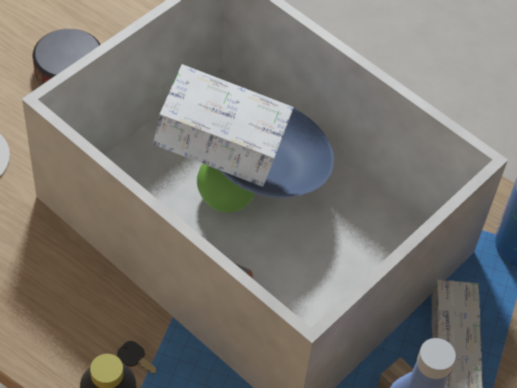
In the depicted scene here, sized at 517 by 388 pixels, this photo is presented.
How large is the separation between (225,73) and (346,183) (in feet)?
0.71

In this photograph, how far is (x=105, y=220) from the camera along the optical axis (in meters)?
1.29

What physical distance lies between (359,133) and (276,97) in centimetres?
13.1

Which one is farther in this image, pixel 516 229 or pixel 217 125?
pixel 516 229

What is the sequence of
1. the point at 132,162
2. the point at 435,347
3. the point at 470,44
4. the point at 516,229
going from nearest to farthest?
the point at 435,347 < the point at 516,229 < the point at 132,162 < the point at 470,44

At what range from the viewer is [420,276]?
126.6 cm

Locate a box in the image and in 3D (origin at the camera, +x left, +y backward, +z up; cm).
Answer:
(221,125), at (3.7, -124.5, 6.9)

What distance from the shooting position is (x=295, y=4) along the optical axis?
269.7cm

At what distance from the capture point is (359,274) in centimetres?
135.5

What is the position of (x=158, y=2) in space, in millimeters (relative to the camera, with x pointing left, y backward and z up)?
(129, -1586, 247)

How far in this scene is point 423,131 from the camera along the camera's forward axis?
1302 mm

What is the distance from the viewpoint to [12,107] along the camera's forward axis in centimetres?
147.0

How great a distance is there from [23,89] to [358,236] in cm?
44.6

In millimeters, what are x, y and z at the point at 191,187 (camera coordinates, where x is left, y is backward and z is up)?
(77, -1411, 8)

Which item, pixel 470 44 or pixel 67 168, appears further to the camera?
pixel 470 44

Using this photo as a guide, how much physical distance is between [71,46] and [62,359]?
409mm

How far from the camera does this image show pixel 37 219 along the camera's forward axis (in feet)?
4.52

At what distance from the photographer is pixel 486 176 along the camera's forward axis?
123.4cm
